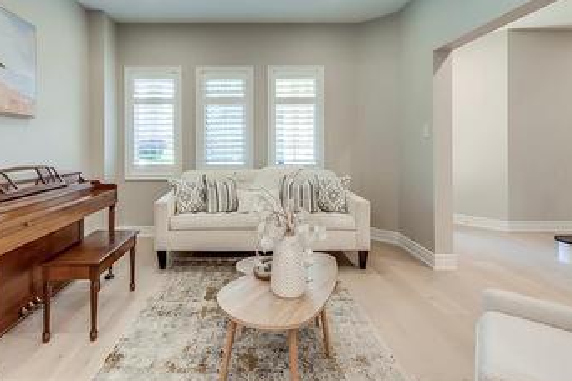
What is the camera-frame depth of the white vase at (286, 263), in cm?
189.8
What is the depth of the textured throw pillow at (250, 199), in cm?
396.1
